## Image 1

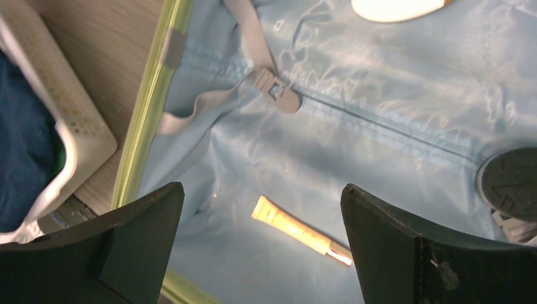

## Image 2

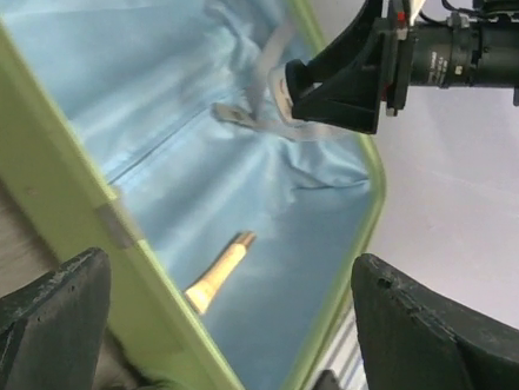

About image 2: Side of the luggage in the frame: left.
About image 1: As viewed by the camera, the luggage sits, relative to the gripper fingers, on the right.
